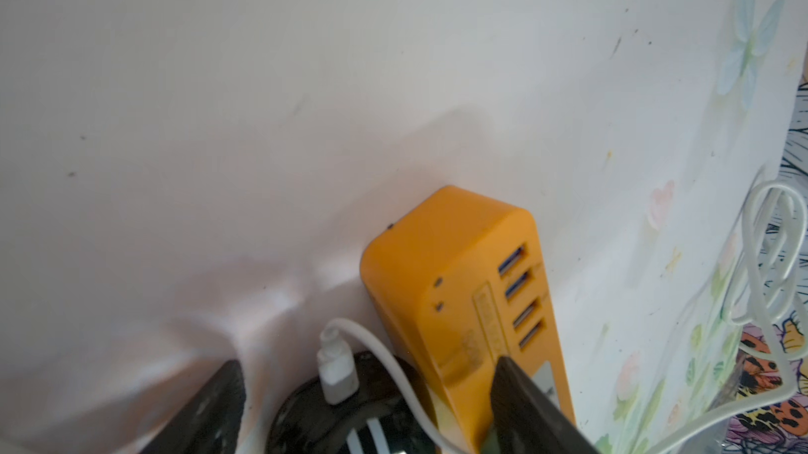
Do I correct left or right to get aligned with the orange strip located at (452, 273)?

right

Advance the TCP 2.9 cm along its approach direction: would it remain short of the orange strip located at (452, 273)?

No.

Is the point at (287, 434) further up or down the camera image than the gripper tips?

Down.

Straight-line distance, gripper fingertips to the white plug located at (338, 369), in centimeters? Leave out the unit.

1.0

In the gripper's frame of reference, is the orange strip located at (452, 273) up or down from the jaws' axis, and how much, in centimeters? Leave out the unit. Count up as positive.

2.6

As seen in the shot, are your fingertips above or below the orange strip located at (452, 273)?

Below.

